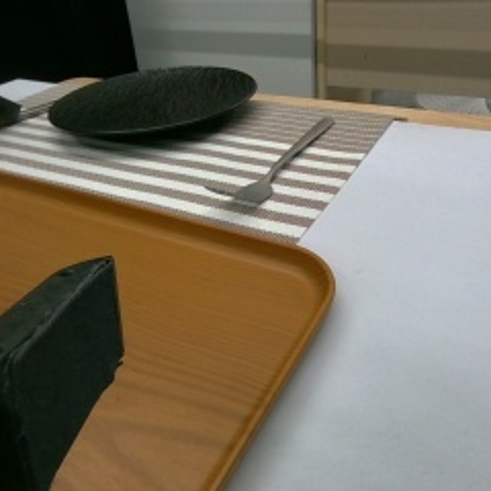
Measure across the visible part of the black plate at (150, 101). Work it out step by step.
True span: about 20.3 cm
Edge pixels: (49, 118), (255, 84)
Span in the image = sqrt((255 - 49)^2 + (118 - 84)^2) = 209 px
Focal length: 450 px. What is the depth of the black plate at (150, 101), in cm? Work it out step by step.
Distance = focal length * true span / span in the image = 450 * 20.3 / 209 = 43.7 cm
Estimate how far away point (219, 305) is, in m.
0.220
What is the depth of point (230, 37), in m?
1.519
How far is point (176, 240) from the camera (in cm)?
26.9
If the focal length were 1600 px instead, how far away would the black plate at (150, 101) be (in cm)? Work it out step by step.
Distance = focal length * true span / span in the image = 1600 * 20.3 / 209 = 155.4 cm
